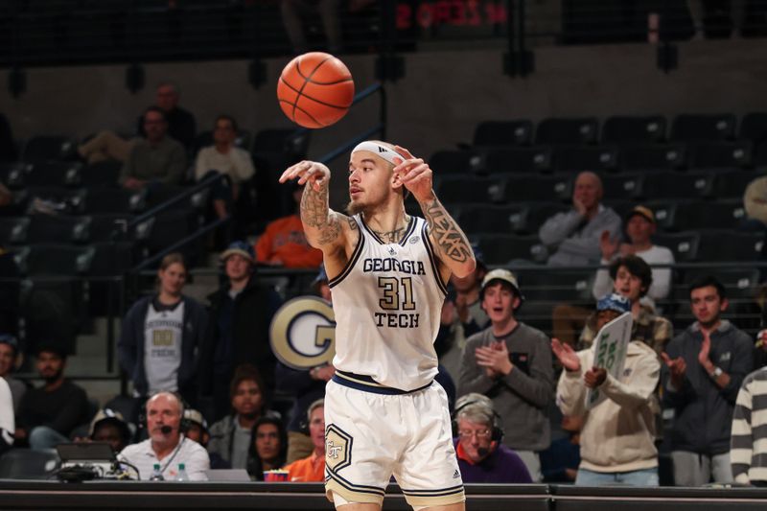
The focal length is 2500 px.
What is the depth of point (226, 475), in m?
13.969
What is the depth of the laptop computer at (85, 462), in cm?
1400.3
